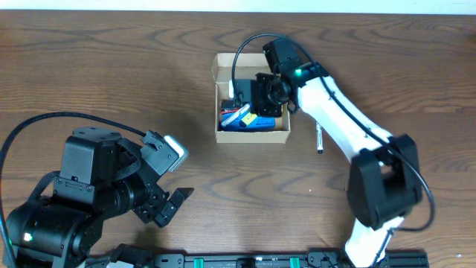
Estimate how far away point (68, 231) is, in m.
0.350
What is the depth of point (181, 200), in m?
0.516
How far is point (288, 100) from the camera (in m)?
0.727
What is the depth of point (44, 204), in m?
0.371
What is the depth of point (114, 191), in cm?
45.4
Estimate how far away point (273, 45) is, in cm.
67.8
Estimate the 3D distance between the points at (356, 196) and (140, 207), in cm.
32.6
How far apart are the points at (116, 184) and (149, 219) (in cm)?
8.1
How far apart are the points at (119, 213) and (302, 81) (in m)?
0.369
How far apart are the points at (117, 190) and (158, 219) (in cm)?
10.0
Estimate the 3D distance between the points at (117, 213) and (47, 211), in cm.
11.2
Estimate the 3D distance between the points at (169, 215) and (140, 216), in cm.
4.3
